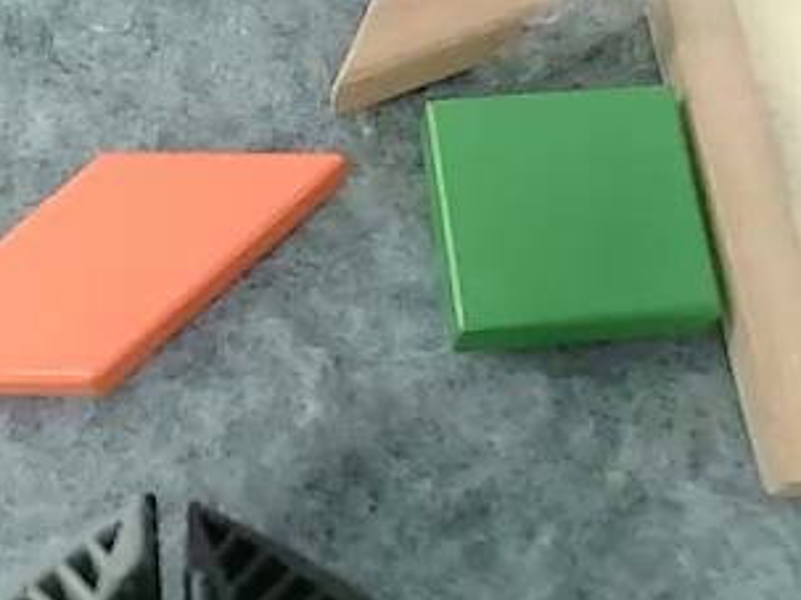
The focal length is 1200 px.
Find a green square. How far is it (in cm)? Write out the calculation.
Position in the image: (572, 212)
Edges: (435, 229), (704, 202)
Size in pixels = √((704 − 435)² + (229 − 202)²) = 270 px
Actual size ≈ 3.4 cm
Depth = focal length × actual size ÷ size in pixels = 1200 × 3.4 ÷ 270 = 15.1 cm
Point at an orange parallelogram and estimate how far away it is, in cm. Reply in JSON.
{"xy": [101, 273], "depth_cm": 15.7}
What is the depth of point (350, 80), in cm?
16.6
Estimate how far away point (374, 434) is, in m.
0.15
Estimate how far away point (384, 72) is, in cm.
16.7
